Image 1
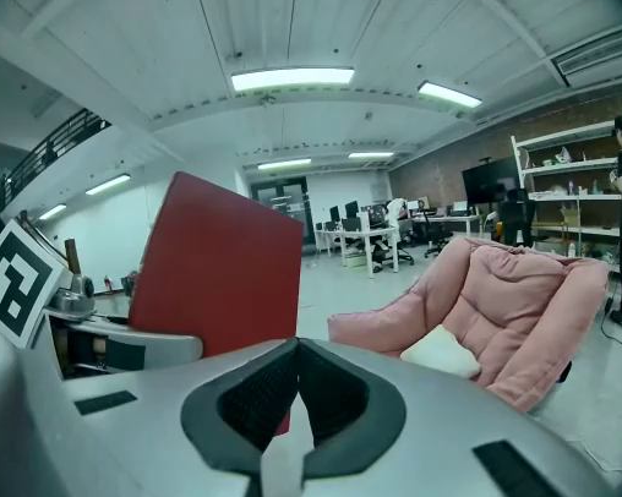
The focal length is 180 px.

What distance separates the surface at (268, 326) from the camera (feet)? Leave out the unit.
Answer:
0.6
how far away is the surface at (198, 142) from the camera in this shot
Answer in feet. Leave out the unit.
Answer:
9.1
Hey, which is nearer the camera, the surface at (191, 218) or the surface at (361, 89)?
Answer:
surface at (191, 218)
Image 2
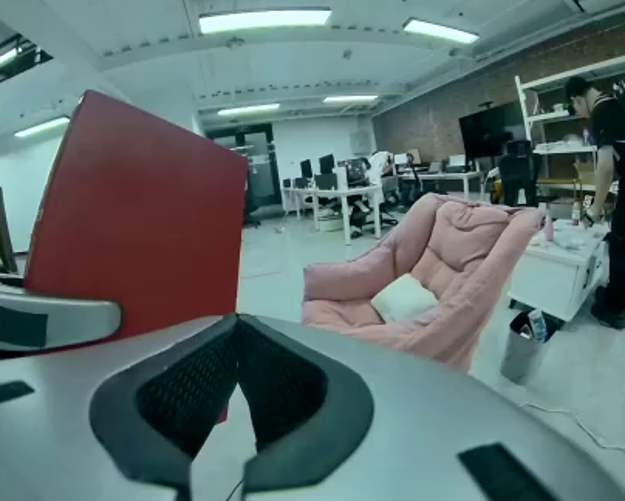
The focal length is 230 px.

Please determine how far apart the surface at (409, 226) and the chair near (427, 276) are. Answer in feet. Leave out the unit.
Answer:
0.8
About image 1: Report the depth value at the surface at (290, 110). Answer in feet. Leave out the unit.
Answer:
8.3
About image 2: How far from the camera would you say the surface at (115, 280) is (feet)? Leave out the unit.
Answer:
0.4
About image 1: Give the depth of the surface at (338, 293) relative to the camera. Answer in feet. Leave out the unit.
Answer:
8.1
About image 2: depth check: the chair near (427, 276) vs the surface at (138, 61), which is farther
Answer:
surface at (138, 61)
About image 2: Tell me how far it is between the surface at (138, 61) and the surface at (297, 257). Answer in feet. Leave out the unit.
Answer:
10.1
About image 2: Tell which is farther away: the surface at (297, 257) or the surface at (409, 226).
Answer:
surface at (297, 257)
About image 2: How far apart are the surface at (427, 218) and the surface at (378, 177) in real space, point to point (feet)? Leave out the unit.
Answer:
8.7
